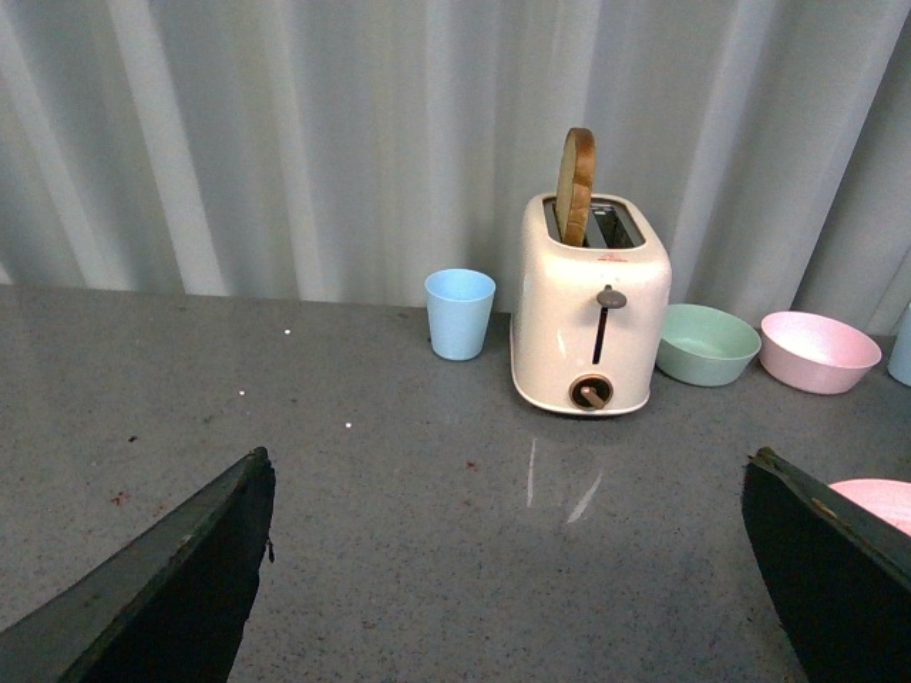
Input: Does hugging the right side of the frame give more or less clearance from the pink plate at <880, 497> than hugging the left side?
Output: less
Input: If the camera were level and pointing due south, would the pink plate at <880, 497> be toward the east or west?
Output: west
